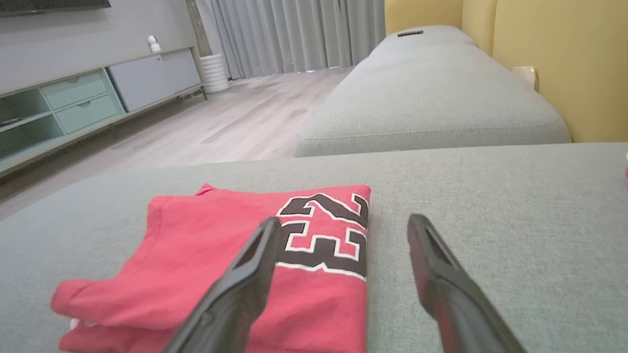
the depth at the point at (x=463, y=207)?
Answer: Maybe 26.7 cm.
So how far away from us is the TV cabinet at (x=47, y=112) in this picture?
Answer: It's about 188.4 cm away.
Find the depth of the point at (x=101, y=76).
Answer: 219.1 cm from the camera.
